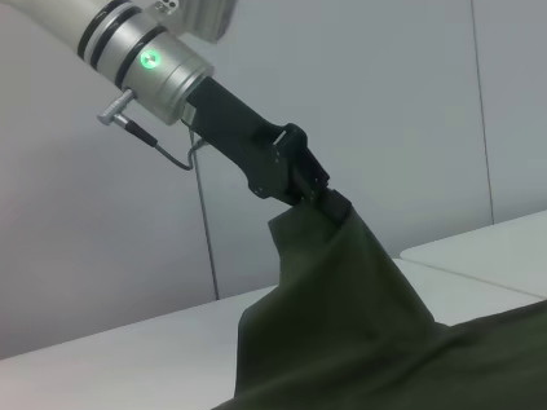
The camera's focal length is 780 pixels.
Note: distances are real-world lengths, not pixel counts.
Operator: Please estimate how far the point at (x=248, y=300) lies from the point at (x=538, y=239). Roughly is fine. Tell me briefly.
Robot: 35 cm or so.
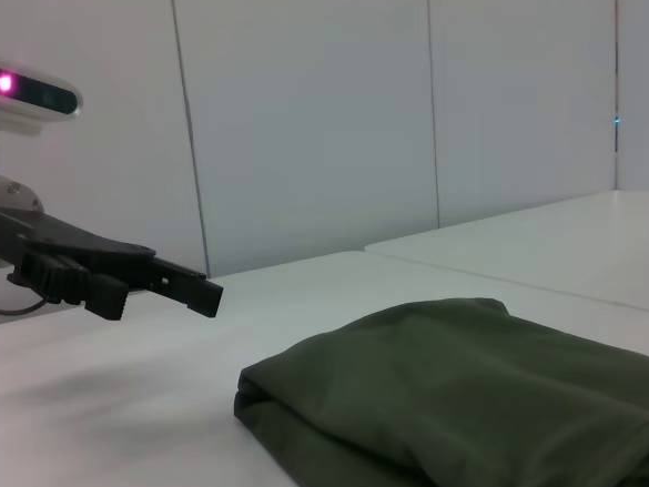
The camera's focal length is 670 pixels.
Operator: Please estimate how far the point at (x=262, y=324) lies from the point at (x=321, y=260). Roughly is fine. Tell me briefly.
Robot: 29 cm or so.
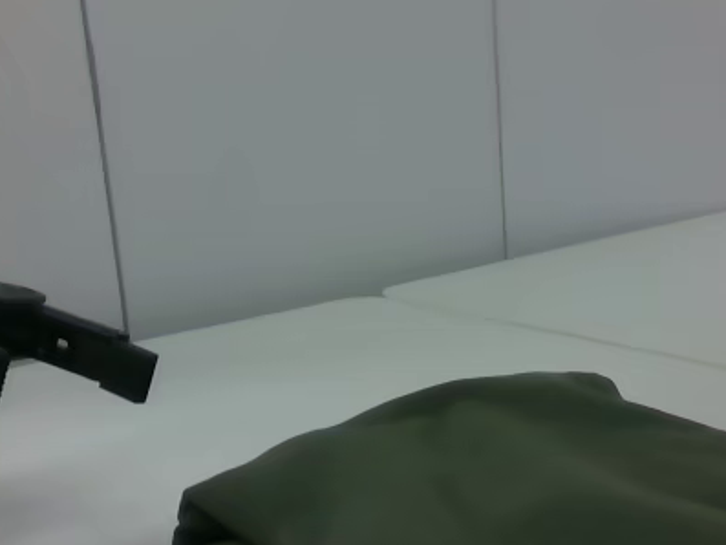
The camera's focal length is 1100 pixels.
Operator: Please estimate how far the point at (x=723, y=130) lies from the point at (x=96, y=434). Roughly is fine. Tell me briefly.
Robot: 86 cm or so.
